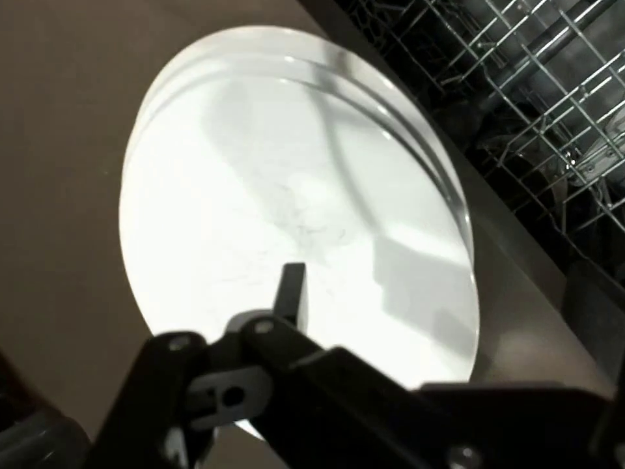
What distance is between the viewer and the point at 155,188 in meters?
0.247

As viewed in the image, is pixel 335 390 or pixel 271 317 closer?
pixel 335 390

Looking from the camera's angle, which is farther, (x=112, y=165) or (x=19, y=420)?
(x=19, y=420)

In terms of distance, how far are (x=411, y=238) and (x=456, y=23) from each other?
0.372 metres

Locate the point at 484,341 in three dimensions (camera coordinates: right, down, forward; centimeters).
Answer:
(8.4, 5.3, 22.8)

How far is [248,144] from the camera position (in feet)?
0.683

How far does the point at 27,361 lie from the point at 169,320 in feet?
0.967

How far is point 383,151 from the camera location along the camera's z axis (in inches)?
7.10

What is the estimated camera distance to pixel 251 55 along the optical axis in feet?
0.657

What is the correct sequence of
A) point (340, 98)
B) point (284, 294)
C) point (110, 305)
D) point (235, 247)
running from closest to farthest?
point (284, 294) < point (340, 98) < point (235, 247) < point (110, 305)

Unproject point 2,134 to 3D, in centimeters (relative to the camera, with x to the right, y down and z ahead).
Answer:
(-22.2, -7.2, 36.3)

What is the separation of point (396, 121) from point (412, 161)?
0.057 ft

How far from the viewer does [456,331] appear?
7.62 inches

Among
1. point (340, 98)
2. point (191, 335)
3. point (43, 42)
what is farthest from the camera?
point (43, 42)

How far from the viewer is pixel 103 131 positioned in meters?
0.309

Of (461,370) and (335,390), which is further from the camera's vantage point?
(461,370)

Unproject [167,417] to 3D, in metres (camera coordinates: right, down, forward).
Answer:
(-0.026, 0.033, 0.088)

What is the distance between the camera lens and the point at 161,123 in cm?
23.1

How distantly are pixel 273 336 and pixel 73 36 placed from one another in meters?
0.259

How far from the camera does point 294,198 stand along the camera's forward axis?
0.209 metres

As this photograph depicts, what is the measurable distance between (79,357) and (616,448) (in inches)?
17.87

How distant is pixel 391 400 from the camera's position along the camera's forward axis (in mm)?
82

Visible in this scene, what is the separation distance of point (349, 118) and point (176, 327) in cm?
16.4
